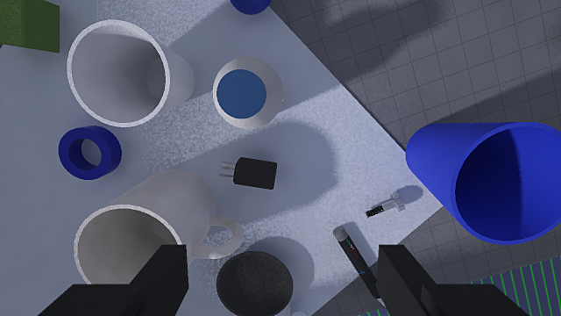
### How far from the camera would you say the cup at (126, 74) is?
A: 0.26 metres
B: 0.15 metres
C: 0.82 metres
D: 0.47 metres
A

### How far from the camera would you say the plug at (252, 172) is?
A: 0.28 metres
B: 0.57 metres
A

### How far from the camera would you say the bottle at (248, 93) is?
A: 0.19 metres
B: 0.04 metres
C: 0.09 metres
A

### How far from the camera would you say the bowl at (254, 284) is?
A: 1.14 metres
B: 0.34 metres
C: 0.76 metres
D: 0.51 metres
B

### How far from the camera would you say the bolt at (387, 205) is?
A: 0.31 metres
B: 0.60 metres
A

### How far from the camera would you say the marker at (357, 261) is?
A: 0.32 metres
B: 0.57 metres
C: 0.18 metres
A

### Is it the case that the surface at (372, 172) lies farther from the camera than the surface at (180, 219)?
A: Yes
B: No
A

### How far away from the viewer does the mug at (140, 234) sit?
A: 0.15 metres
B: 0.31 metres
B

